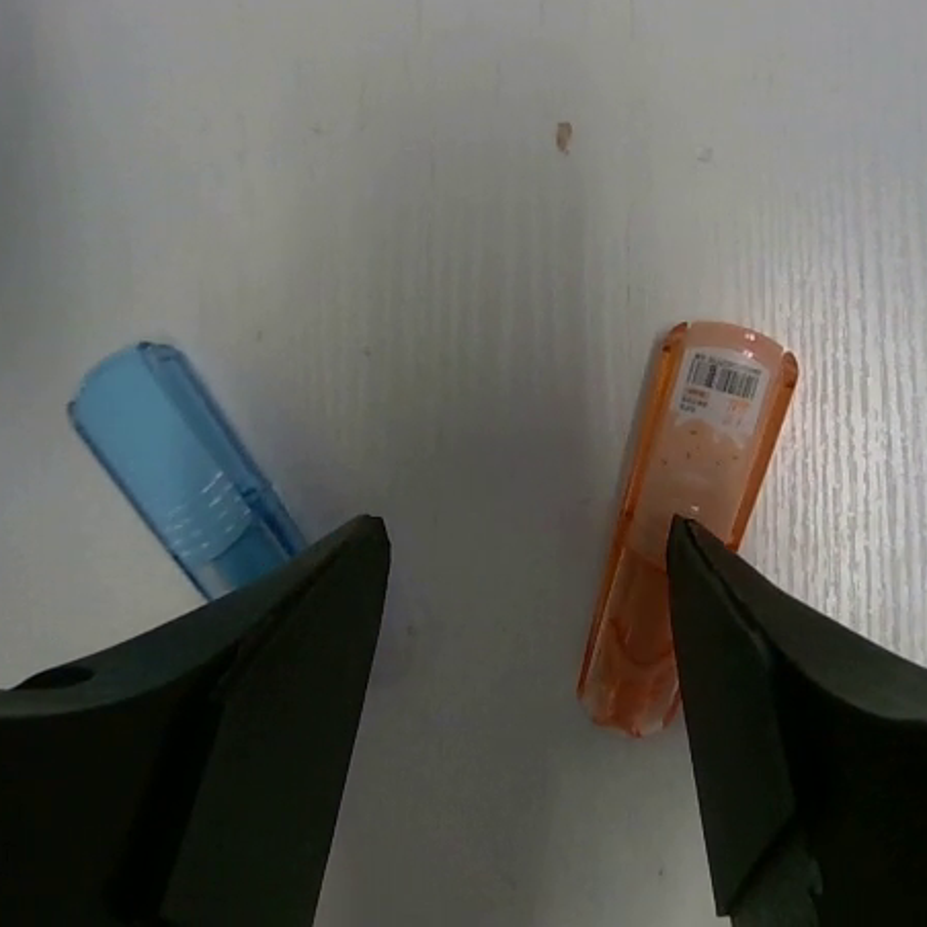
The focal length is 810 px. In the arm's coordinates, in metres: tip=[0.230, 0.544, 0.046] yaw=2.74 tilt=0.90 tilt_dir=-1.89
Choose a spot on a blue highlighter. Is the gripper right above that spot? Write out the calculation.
Blue highlighter: at (142, 409)
Going straight down, the gripper lands at: (543, 525)
Offset right in the image ≈ -0.085 m
Offset up in the image ≈ 0.025 m
Image right, in the arm's axes = (cos(yaw), sin(yaw)) = (cos(2.74), sin(2.74)) = (-0.920, 0.391)
Image up, in the arm's axes = (-sin(yaw), cos(yaw)) = (-0.391, -0.920)
Move = offset right × image right + offset up × image up = -0.085 × (-0.920, 0.391) + 0.025 × (-0.391, -0.920) = (0.068, -0.056) m
Goal = tip + move = (0.230, 0.544) + (0.068, -0.056) = (0.298, 0.488) m
Length of the move = √(0.068² + (-0.056)²) = 0.088 m
Lined up (within 0.02 m)? 0.088 ≥ 0.02, so no
